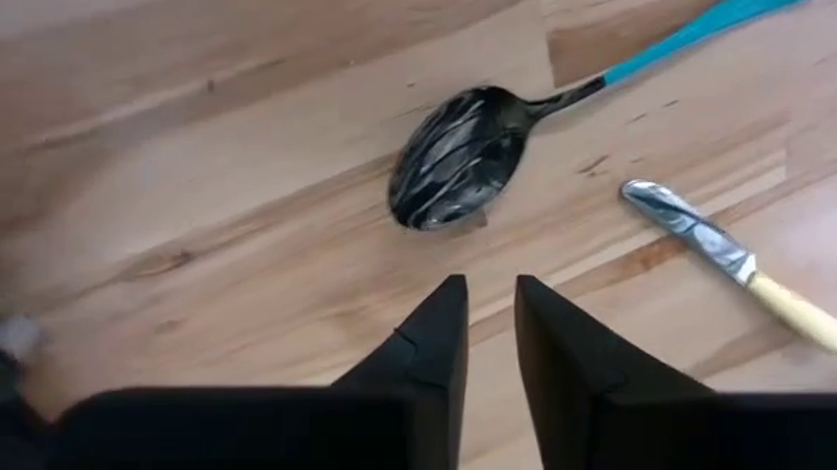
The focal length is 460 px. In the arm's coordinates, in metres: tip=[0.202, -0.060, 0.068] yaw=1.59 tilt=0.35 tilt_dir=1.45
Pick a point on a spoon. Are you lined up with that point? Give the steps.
Spoon: at (467, 167)
Going straight down, the gripper lands at: (438, 229)
Gap right in the picture ≈ 0.011 m
Gap up in the picture ≈ 0.020 m
Picture right, in the arm's axes = (cos(yaw), sin(yaw)) = (cos(1.59), sin(1.59)) = (-0.019, 1.000)
Picture up, in the arm's axes = (-sin(yaw), cos(yaw)) = (-1.000, -0.019)
Move = gap right × picture right + gap up × picture up = 0.011 × (-0.019, 1.000) + 0.020 × (-1.000, -0.019) = (-0.020, 0.011) m
New position = tip + move = (0.202, -0.060) + (-0.020, 0.011) = (0.182, -0.049) m
Length of the move = √((-0.020)² + 0.011²) = 0.023 m
Lined up (within 0.02 m)? 0.023 ≥ 0.02, so no
